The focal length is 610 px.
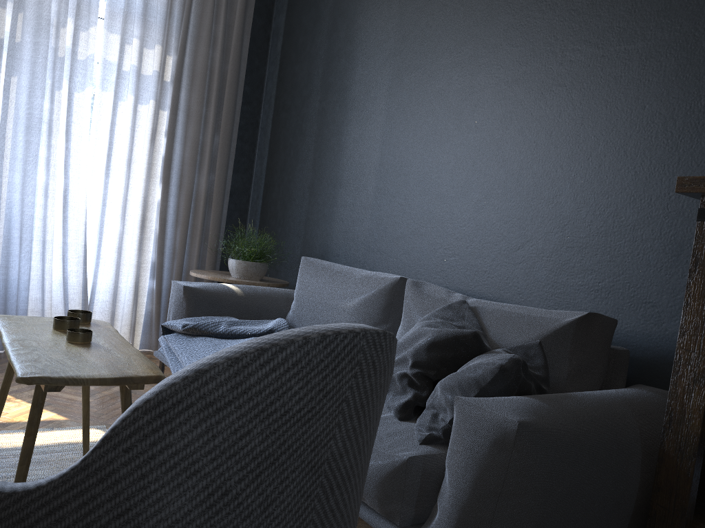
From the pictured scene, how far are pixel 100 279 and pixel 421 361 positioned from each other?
272 cm

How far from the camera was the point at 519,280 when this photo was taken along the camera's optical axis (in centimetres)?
242

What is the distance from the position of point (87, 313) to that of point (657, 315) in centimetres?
180

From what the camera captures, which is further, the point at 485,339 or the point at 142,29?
the point at 142,29

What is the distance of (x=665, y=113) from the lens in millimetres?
1978

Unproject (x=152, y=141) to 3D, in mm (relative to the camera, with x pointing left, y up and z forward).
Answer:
(1288, 854, 3930)

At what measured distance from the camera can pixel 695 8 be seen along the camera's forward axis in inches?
75.9

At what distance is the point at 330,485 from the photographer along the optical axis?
782 mm

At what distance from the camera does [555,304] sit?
2.27m

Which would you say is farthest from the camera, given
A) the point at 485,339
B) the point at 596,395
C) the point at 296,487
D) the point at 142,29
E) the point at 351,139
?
the point at 142,29

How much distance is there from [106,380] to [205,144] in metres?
3.04

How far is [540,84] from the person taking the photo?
94.8 inches

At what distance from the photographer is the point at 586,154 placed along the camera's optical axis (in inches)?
86.9

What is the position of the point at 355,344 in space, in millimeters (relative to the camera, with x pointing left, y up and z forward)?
(-4, -84, 719)

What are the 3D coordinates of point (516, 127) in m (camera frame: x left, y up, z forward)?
(-0.67, 0.60, 2.49)

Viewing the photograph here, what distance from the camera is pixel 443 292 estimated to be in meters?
2.39

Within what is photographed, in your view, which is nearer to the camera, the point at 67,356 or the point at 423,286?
the point at 67,356

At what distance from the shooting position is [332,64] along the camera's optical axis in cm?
374

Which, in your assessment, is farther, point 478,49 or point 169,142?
point 169,142

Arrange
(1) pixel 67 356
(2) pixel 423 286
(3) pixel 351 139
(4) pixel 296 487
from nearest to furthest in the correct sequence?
1. (4) pixel 296 487
2. (1) pixel 67 356
3. (2) pixel 423 286
4. (3) pixel 351 139

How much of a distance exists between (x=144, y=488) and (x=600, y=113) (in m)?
2.04

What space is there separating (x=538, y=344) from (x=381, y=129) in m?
1.77

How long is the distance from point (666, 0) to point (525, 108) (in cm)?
61
